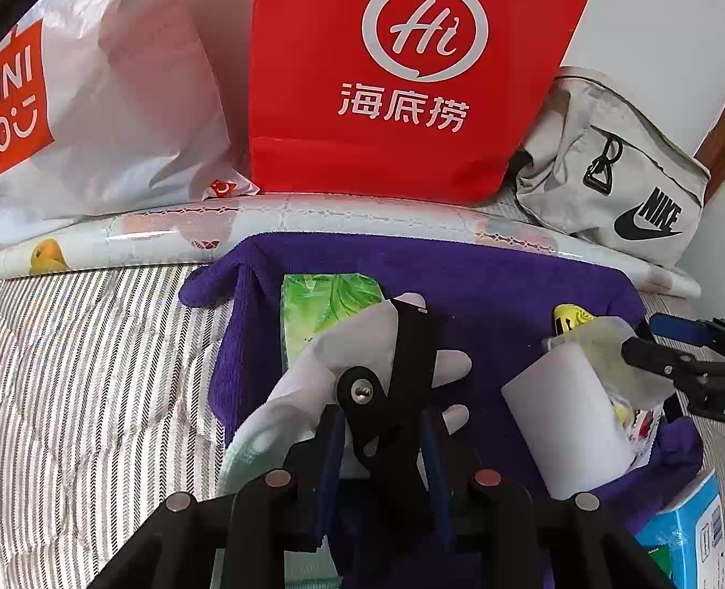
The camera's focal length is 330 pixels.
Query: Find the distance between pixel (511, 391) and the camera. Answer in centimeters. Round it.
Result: About 18cm from the camera.
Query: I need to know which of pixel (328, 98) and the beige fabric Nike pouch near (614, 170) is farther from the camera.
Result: The beige fabric Nike pouch near (614, 170) is farther.
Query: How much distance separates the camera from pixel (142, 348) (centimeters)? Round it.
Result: That's 17cm.
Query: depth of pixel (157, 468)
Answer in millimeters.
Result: Somewhere near 133mm.
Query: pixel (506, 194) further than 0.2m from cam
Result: Yes
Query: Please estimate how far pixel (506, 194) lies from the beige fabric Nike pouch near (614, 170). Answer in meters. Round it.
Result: Around 0.13m.
